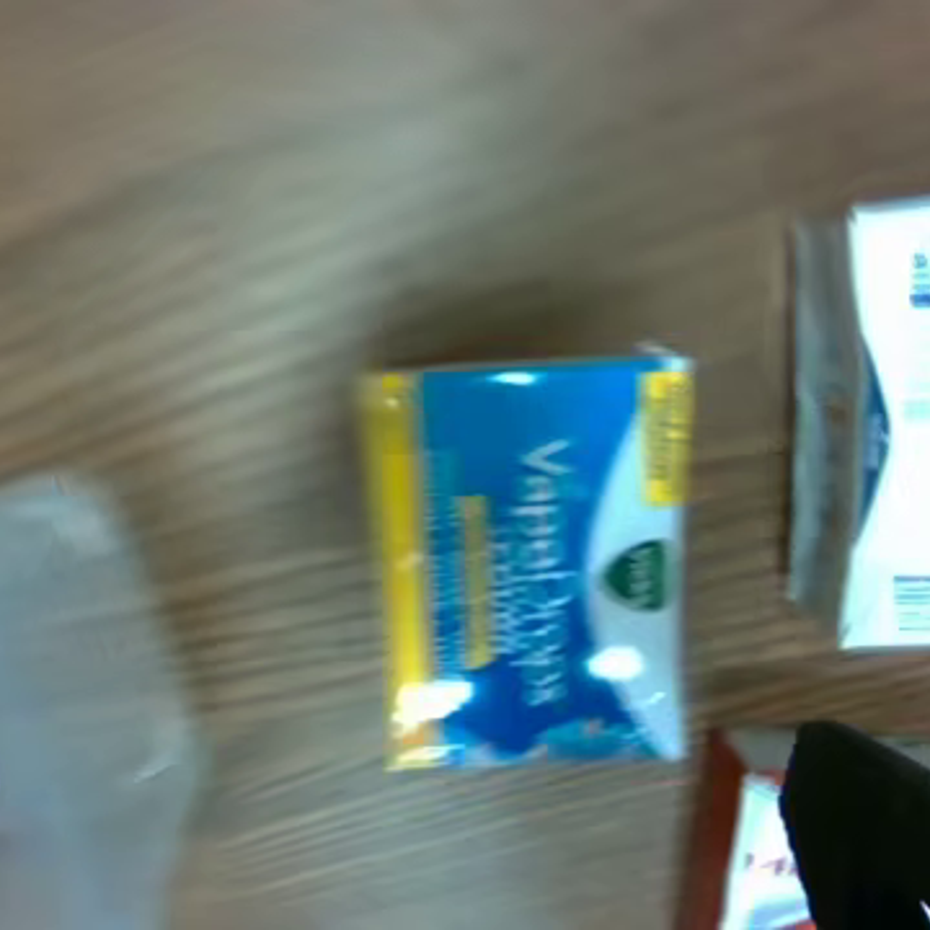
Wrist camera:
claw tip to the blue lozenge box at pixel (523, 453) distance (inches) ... 4
